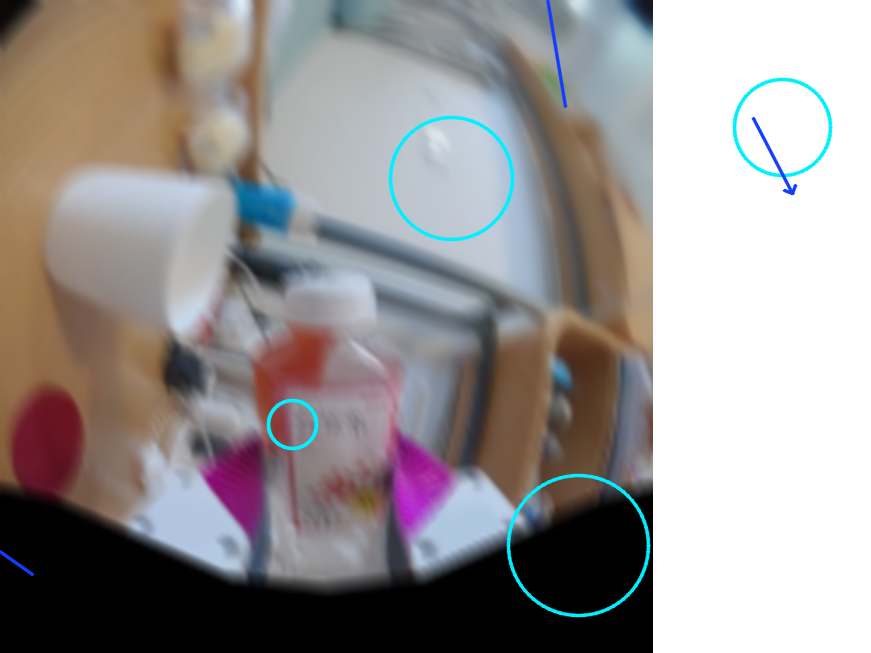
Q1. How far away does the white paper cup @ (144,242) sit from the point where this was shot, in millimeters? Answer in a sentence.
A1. It's roughly 95 millimeters from the lens.

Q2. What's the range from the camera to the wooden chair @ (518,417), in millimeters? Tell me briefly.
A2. Roughly 399 millimeters.

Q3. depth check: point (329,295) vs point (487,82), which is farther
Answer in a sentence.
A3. Point (487,82) sits farther back.

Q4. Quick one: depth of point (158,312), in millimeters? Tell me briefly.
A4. 106 millimeters, roughly.

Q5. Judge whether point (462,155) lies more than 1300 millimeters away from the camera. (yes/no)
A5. no

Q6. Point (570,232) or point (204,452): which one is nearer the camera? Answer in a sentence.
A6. Point (204,452) is nearer the lens.

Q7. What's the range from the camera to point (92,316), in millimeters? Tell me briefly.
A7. Looks like 162 millimeters.

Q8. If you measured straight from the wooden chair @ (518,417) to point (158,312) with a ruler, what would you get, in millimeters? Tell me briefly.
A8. Just about 496 millimeters.

